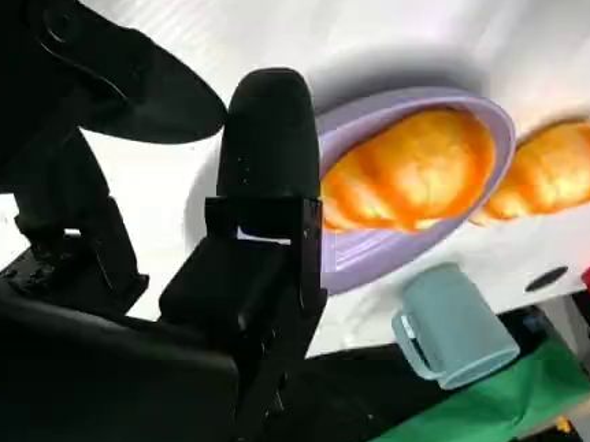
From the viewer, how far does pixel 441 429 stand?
0.998 metres

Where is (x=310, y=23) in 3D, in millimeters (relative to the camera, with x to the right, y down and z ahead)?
(6, -83, 227)

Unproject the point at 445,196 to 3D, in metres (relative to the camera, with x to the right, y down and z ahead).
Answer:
(0.079, -0.013, 0.292)

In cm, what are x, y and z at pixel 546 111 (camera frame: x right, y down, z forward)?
(16.3, -7.1, 36.3)

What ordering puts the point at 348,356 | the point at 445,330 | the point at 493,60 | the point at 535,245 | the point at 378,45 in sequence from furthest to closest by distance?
the point at 348,356
the point at 535,245
the point at 445,330
the point at 493,60
the point at 378,45

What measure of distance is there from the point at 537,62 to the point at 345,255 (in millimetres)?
171

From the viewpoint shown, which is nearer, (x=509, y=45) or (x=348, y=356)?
(x=509, y=45)

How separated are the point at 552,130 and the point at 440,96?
6.05 inches

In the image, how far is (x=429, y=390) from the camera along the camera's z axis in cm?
101.9

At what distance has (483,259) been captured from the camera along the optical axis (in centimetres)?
55.3

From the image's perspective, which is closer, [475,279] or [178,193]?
[178,193]

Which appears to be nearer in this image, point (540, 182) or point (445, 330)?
point (540, 182)

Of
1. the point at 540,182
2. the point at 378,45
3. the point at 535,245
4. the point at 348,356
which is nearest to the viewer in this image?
the point at 378,45

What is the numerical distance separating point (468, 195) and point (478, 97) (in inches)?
2.07

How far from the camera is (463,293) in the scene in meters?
0.499

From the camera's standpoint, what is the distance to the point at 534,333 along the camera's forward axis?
1.173m

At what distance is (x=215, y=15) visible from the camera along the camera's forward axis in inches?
8.06

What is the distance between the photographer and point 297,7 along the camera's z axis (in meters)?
0.218

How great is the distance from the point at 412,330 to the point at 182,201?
29.6cm

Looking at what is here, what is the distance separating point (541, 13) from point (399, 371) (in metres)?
0.821

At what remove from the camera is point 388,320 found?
1.949 ft

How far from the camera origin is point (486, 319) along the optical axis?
0.482m

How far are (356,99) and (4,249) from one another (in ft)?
0.643
